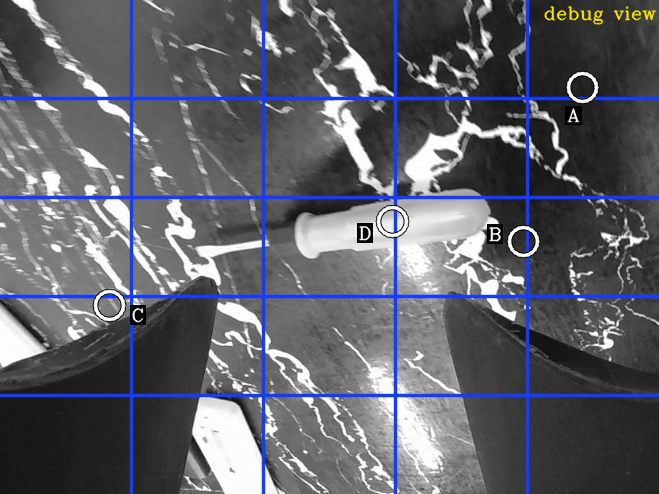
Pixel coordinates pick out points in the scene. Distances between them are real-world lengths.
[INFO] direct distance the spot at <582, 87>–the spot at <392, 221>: 7.1 centimetres
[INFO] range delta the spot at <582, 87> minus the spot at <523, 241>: -3.0 centimetres
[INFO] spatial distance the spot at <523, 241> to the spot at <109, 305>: 26.3 centimetres
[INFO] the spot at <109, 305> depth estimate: 27.8 centimetres
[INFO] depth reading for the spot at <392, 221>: 14.7 centimetres
